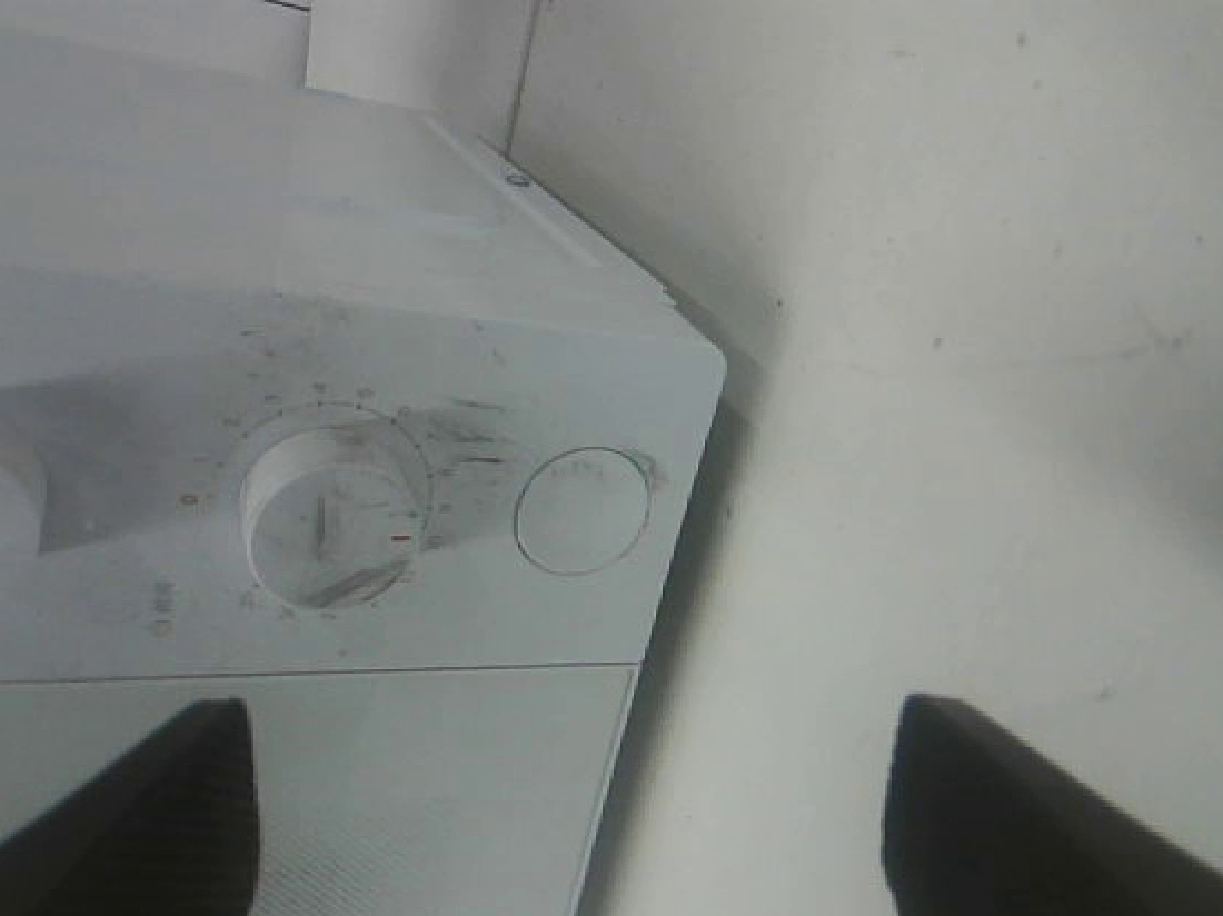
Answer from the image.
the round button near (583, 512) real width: 1.3 in.
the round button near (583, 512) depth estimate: 10.7 in.
